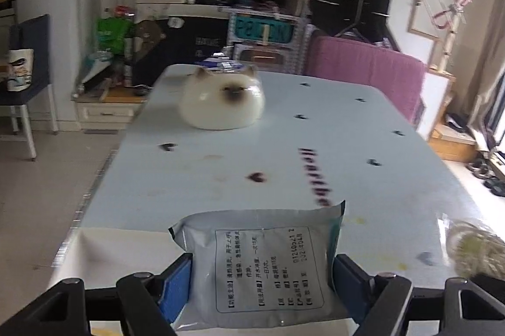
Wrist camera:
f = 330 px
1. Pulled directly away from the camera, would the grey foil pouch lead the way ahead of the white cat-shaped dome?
No.
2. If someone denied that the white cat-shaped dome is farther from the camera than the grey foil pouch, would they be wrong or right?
Wrong.
